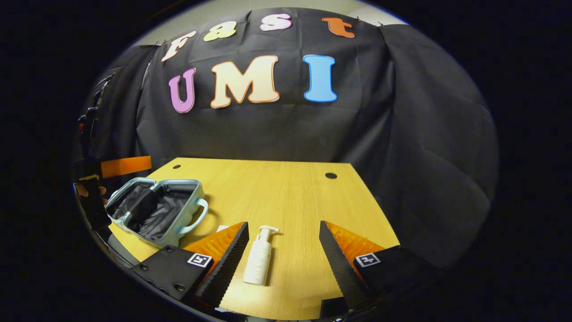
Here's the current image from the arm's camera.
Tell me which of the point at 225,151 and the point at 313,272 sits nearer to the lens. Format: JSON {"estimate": "point at 313,272"}
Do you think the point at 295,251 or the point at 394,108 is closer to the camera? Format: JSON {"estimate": "point at 295,251"}
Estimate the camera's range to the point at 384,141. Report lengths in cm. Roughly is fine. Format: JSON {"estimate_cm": 73}
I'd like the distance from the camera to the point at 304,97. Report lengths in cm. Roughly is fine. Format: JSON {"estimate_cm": 66}
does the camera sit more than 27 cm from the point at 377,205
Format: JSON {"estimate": true}
